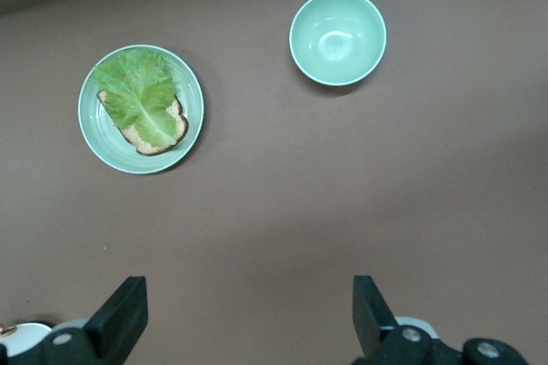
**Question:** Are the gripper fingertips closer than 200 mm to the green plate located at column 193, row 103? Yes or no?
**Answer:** no

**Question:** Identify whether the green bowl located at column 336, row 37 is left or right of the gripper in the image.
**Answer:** right

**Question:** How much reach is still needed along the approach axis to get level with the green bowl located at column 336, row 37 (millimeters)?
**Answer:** 388

